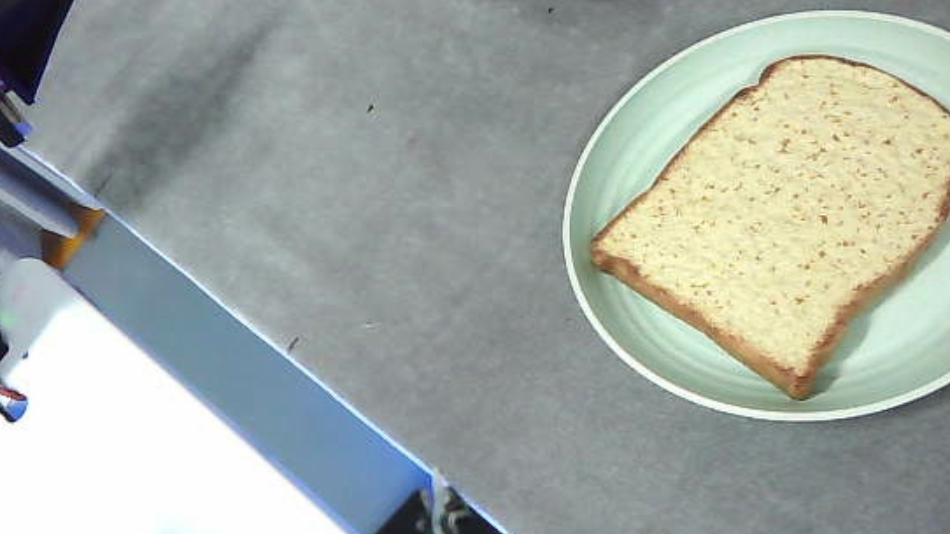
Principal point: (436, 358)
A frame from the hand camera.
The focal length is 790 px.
position of the bread wrt camera, x right, y down, z forward, units centimetres?
Answer:
15.9, -6.8, 34.5
